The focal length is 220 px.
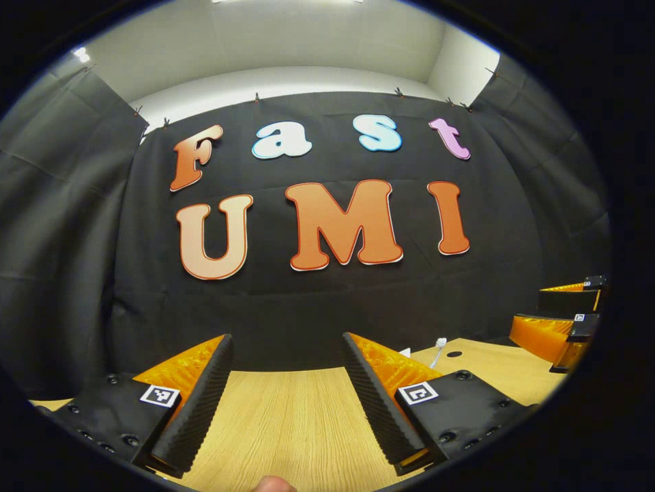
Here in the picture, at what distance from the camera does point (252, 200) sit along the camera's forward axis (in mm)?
759

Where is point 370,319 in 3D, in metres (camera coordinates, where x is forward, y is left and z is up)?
(0.693, -0.155, -0.277)

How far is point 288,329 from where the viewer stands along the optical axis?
0.675m

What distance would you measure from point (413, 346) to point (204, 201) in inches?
40.59

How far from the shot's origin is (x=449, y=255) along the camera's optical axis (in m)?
0.718

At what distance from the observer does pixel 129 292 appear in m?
0.612

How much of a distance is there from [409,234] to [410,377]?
743mm

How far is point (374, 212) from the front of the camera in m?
0.764

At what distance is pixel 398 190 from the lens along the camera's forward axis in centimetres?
79.5

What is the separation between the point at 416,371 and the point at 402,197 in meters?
0.802

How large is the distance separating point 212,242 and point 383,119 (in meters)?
1.006

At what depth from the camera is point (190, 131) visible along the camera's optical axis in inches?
33.86

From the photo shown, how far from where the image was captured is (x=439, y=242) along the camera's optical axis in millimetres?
741

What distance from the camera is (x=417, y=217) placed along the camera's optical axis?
772mm

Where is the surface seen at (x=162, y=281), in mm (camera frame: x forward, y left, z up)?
(685, 659, -163)

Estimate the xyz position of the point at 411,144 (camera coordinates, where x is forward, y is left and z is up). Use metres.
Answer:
(0.854, -0.406, 0.517)

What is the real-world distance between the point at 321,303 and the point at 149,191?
927 mm

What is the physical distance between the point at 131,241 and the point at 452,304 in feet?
4.306
